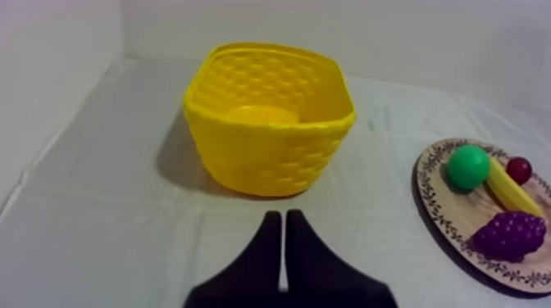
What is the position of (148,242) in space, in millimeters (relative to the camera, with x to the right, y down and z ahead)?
(-137, 93, 315)

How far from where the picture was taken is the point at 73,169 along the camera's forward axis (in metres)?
0.383

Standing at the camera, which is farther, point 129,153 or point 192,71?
point 192,71

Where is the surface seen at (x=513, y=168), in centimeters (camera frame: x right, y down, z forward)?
(40.5, 2.0, 42.7)

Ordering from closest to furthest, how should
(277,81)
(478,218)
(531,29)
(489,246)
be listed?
(489,246)
(478,218)
(277,81)
(531,29)

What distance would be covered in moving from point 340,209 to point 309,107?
19.5 cm

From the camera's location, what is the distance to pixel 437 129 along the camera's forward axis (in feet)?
1.836

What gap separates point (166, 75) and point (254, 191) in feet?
1.231

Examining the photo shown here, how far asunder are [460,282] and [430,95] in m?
0.498

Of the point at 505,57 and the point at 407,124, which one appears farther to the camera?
the point at 505,57

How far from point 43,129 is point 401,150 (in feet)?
1.916

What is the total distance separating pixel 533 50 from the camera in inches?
24.11

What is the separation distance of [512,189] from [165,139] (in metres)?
0.536

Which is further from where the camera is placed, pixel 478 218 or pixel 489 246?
pixel 478 218

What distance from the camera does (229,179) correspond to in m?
0.370

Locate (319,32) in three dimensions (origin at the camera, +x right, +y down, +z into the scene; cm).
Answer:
(9.4, -26.7, 64.0)

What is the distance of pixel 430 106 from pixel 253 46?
0.404 meters

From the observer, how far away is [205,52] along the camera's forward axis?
669 mm

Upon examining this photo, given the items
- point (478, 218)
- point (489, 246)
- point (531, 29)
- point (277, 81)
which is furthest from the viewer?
point (531, 29)

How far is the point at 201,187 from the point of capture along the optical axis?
1.271ft

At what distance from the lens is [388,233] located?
356 millimetres

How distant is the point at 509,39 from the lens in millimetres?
606

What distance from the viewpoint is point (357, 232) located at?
0.355 metres
